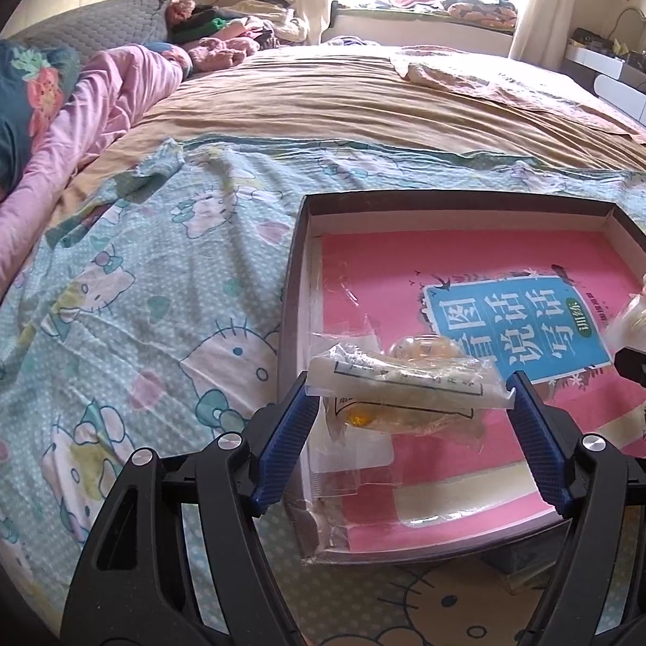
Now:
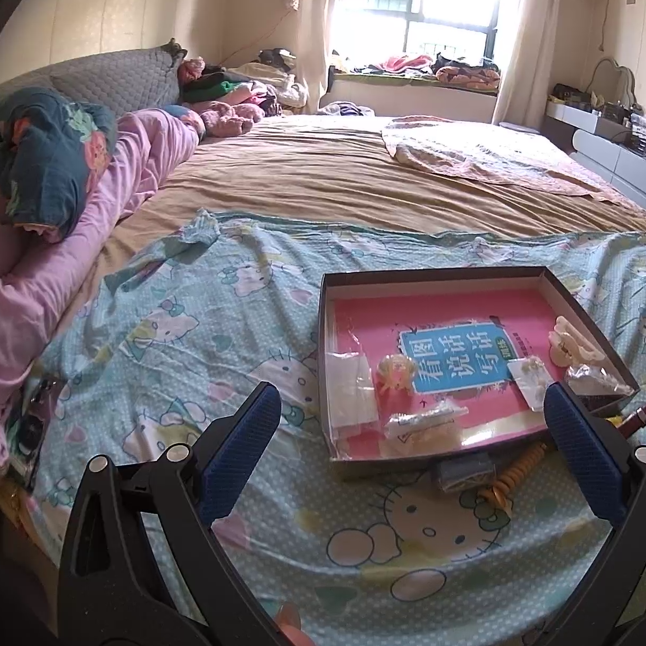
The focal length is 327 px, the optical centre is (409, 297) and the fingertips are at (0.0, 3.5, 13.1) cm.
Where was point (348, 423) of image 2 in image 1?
[340, 468]
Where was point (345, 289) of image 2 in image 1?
[339, 219]
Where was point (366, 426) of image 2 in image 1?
[372, 475]
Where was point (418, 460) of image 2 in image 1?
[467, 546]
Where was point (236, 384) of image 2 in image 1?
[166, 377]
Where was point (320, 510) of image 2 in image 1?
[298, 606]
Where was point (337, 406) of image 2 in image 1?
[321, 432]
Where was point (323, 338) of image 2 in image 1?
[296, 294]
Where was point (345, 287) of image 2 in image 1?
[338, 216]
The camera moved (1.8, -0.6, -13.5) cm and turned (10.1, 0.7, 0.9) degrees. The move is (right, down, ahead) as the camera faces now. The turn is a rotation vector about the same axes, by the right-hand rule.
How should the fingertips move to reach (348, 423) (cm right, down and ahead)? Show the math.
In image 1: (340, 468)
Lens distortion: large, but it has little effect on this depth
Without the rotation = (340, 468) rotated by (-10.1, -0.7, -0.9) degrees = (331, 552)
Disparity in y = 552 - 423 = 129 px
Pixels from centre = 552 - 297 = 255 px
Depth = (focal length * move down - pixels from centre * move ahead) / disparity = (327 * (-0.6) - 255 * (-13.5)) / 129 = (-196.2 - (-3442.5)) / 129 = 3246.3 / 129 = 25.2 cm
Right of the camera: about -5.1 cm
Down from the camera: about 10.3 cm
Offset = (right, down, depth) - fingertips = (-5.1, 10.3, 25.2) - (0.0, 3.5, 13.1) = (-5.1, 6.8, 12.1) cm
Would the fingertips close on that exact spot? no
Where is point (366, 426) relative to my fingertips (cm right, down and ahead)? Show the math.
In image 1: (372, 475)
Lens distortion: large, but it has little effect on this depth
Without the rotation = (372, 475) rotated by (-10.1, -0.7, -0.9) degrees = (367, 560)
Disparity in y = 560 - 426 = 134 px
Pixels from centre = 560 - 297 = 263 px
Depth = (focal length * move down - pixels from centre * move ahead) / disparity = (327 * (-0.6) - 263 * (-13.5)) / 134 = (-196.2 - (-3550.5)) / 134 = 3354.3 / 134 = 25.0 cm
Right of the camera: about -3.6 cm
Down from the camera: about 10.5 cm
Offset = (right, down, depth) - fingertips = (-3.6, 10.5, 25.0) - (0.0, 3.5, 13.1) = (-3.6, 7.0, 11.9) cm
Would the fingertips close on that exact spot? no
